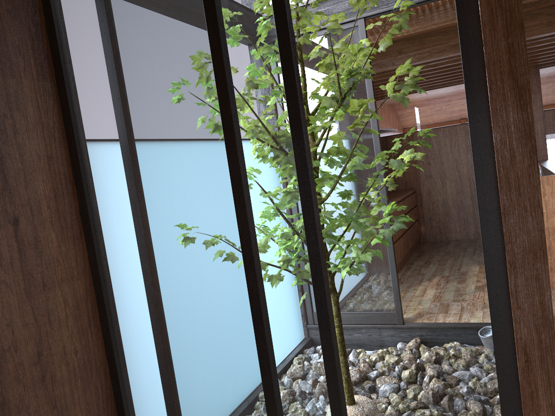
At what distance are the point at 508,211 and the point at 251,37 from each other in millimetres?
980

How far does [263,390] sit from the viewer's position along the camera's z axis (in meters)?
1.73

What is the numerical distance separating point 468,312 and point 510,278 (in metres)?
2.57

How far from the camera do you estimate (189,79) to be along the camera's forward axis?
1.68m

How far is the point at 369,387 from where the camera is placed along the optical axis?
2.99m

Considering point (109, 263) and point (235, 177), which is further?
point (109, 263)

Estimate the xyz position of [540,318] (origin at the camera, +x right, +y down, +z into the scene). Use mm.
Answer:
(690, 292, 1299)

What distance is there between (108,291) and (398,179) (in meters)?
5.40

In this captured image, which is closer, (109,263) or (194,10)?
(194,10)

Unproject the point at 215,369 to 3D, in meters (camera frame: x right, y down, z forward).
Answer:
(-0.26, 0.60, 1.81)

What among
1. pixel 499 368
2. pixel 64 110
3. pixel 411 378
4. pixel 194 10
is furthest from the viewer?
pixel 411 378

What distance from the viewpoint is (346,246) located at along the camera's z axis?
277 centimetres

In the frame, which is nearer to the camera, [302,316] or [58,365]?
[302,316]

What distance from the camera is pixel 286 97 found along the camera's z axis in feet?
5.17

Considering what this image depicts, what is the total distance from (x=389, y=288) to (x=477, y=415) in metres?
1.27

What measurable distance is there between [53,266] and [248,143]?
0.88 metres

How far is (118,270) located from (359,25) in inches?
97.8

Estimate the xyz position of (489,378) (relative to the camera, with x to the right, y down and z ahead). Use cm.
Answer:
(121, 100, 286)

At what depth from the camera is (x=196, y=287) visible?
5.88 feet

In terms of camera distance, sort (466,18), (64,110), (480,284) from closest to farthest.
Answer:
(466,18)
(64,110)
(480,284)

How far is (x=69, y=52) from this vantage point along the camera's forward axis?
188 cm

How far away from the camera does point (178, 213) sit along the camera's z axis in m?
1.78

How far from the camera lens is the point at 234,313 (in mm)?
1739
